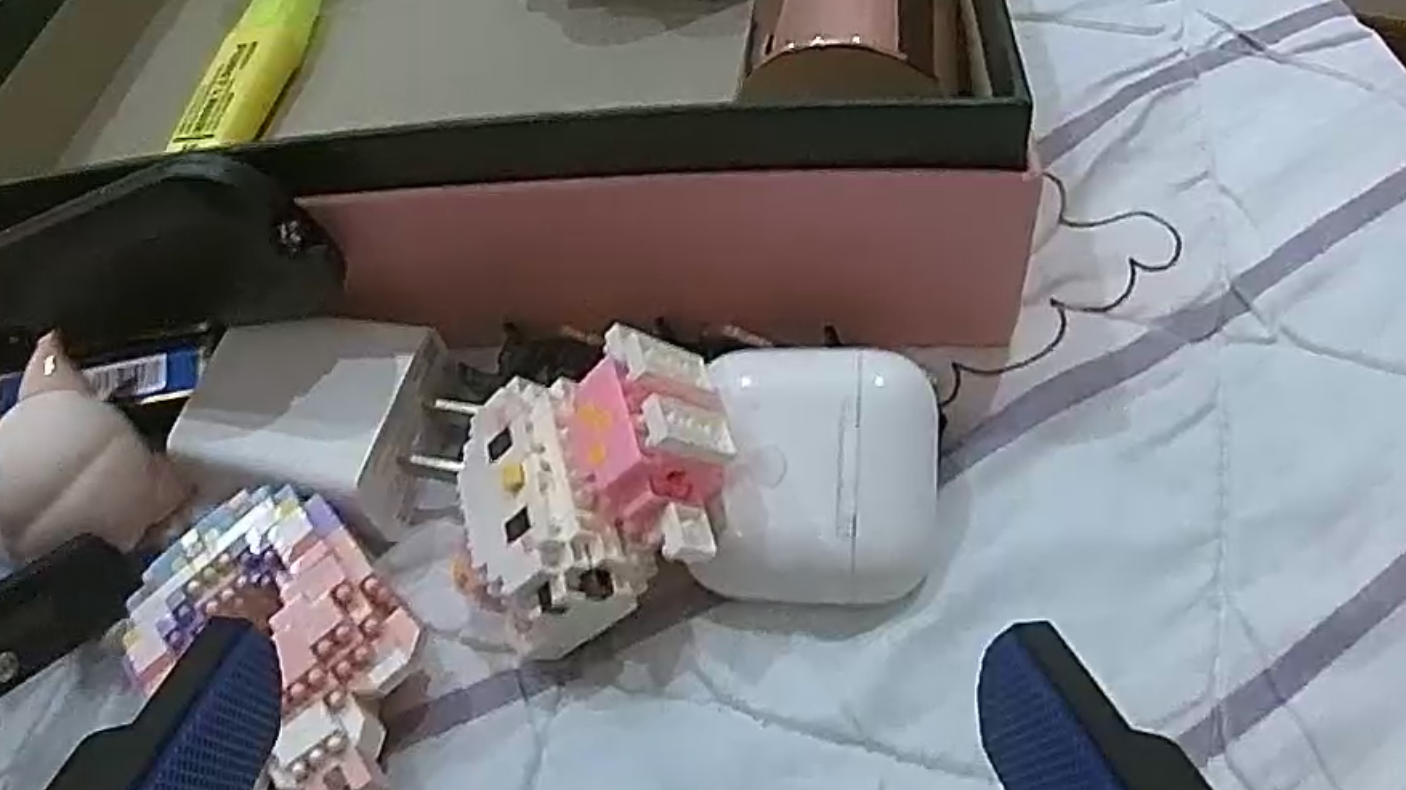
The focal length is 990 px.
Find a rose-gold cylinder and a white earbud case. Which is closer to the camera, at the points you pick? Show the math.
Rose-gold cylinder: pixel (852, 12), depth ≈ 17.9 cm
White earbud case: pixel (836, 476), depth ≈ 15.2 cm
Depths: 15.2 < 17.9
Answer: white earbud case
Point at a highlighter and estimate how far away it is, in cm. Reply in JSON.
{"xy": [250, 60], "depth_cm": 25.7}
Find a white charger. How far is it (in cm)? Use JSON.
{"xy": [307, 428], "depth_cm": 17.9}
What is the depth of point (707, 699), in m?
0.154
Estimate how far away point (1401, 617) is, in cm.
13.1
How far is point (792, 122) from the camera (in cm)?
14.9
